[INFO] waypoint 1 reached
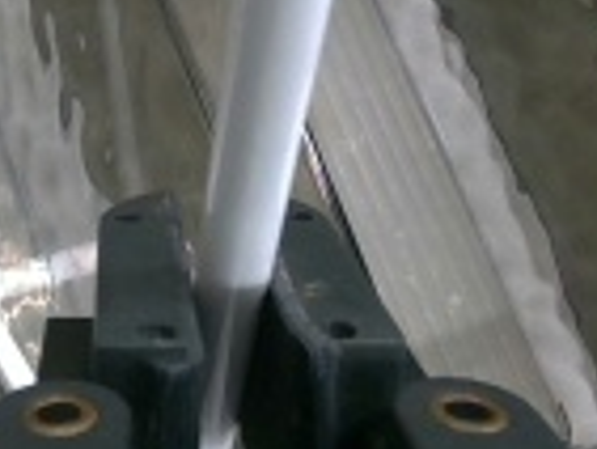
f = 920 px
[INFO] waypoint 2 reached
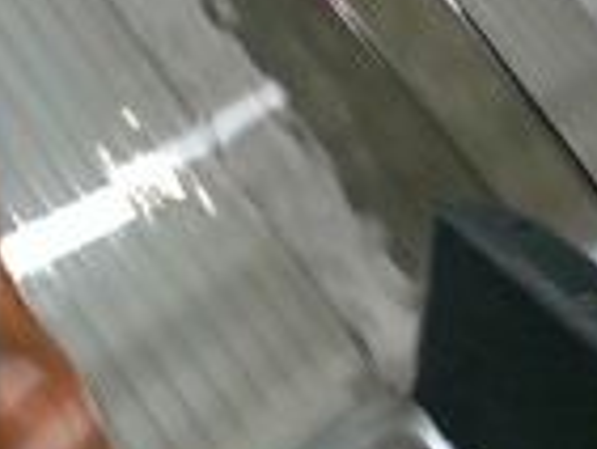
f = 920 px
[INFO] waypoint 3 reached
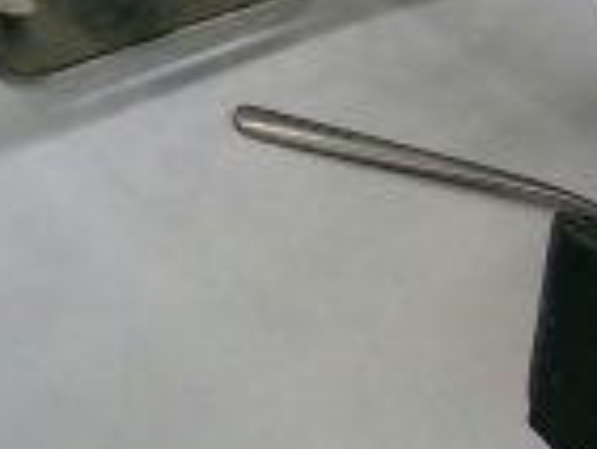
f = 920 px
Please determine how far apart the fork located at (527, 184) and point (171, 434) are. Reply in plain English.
Close to 16 centimeters.
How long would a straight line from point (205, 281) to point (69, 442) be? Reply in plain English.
That's roughly 6 centimeters.
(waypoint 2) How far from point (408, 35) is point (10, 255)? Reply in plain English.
About 17 centimeters.
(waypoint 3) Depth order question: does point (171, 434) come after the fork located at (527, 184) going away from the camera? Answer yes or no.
no
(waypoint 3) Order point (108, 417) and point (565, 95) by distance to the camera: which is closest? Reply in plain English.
It's point (108, 417).
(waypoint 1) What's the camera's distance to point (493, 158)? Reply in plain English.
Approximately 35 centimeters.
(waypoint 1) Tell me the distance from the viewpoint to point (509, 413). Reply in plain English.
7 centimeters.
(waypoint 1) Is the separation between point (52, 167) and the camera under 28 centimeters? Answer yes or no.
yes
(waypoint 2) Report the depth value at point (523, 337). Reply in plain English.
Estimated at 9 centimeters.
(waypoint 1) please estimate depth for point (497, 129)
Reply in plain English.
The camera is 35 centimeters from point (497, 129).
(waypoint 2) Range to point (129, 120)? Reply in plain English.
27 centimeters.
